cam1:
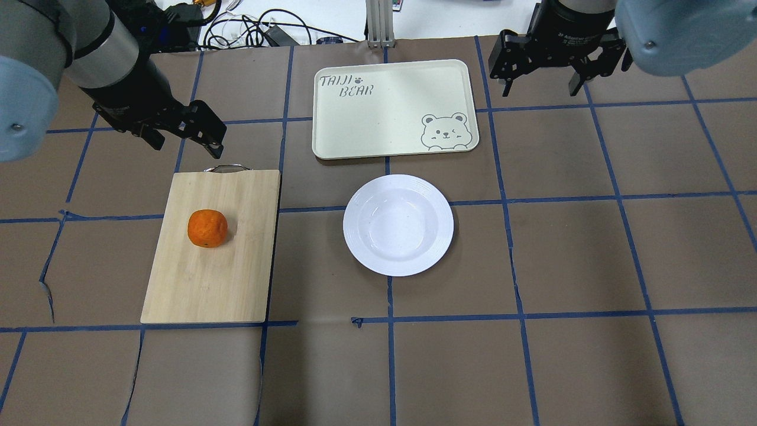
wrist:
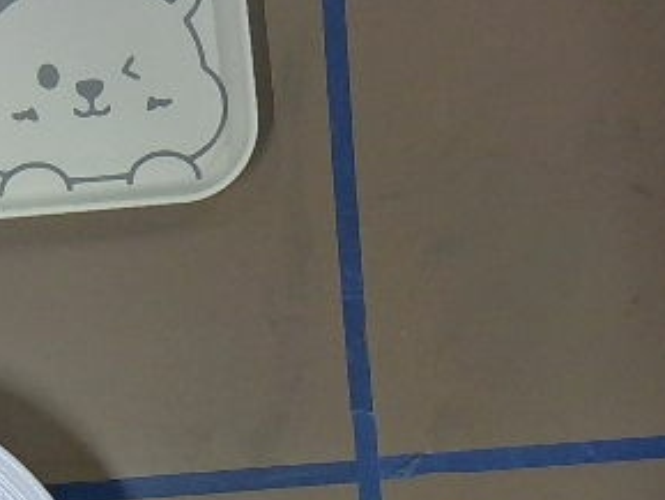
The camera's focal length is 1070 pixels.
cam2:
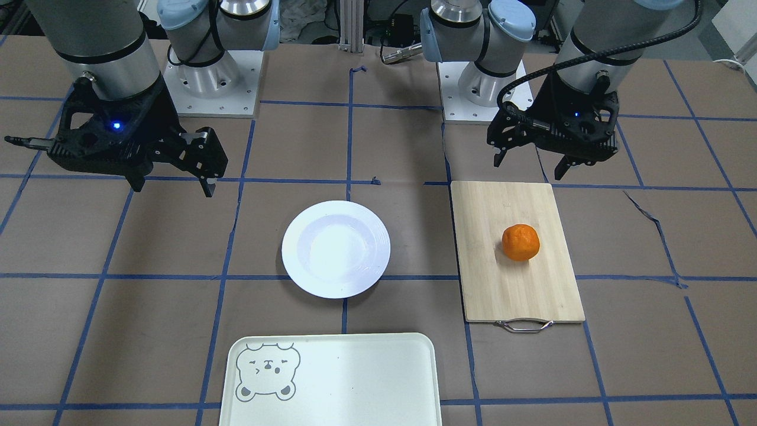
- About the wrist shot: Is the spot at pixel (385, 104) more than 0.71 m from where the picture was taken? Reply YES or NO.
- NO
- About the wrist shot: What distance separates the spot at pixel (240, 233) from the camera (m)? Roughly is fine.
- 0.47 m
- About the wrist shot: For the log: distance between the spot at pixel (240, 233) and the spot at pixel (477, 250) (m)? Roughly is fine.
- 0.10 m
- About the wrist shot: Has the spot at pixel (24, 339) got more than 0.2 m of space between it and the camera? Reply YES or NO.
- YES
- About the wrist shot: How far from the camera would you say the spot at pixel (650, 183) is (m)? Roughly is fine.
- 0.48 m
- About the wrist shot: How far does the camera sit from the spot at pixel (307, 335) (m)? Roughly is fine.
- 0.47 m
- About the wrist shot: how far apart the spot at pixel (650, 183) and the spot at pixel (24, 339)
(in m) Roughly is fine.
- 0.28 m
